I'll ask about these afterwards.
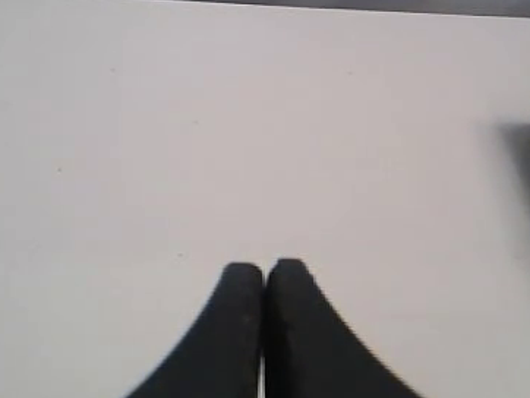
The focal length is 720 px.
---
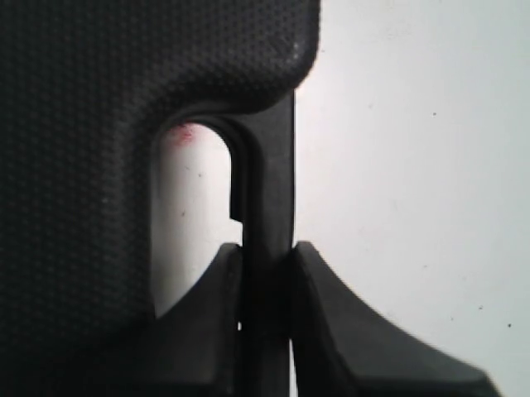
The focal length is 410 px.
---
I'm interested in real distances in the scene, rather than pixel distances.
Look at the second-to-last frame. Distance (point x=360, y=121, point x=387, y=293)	7 inches
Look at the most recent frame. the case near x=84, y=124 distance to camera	3 inches
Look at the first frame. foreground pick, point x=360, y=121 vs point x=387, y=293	point x=387, y=293
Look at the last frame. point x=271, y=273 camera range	4 inches
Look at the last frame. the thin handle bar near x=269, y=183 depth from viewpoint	4 inches
